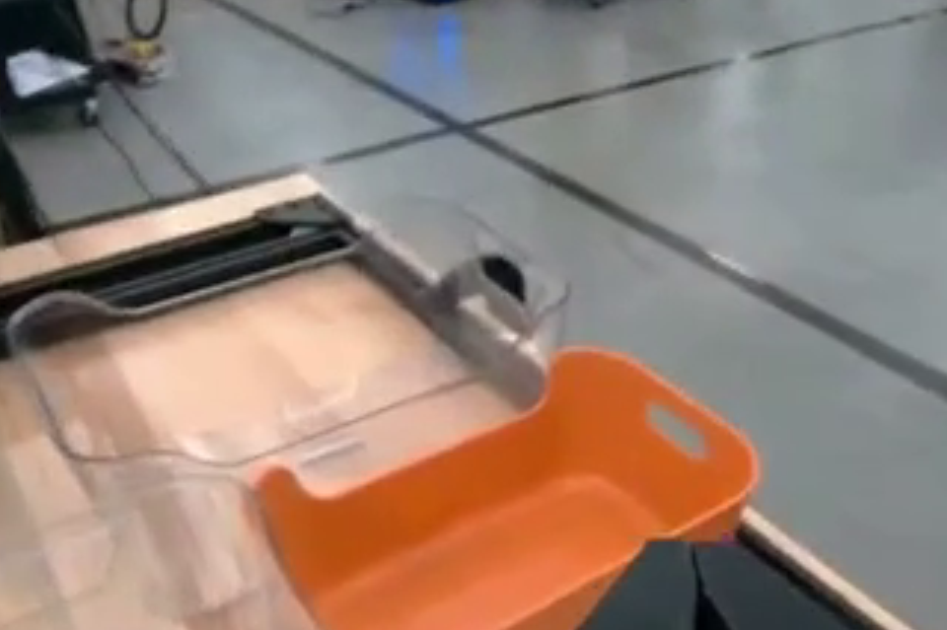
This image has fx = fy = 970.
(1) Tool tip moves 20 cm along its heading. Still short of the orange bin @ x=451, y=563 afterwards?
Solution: yes
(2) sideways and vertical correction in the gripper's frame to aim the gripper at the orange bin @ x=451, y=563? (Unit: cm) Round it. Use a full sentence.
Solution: The alignment correction needed for the orange bin @ x=451, y=563 in the gripper's frame is 9 cm to the left and 19 cm down.
